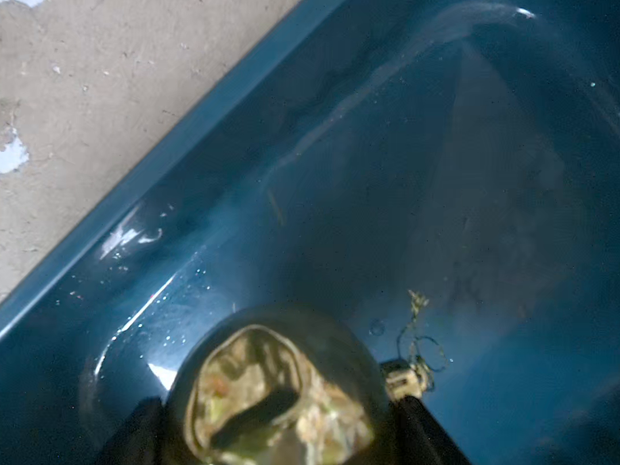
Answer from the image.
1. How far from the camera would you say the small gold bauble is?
Around 7.4 cm.
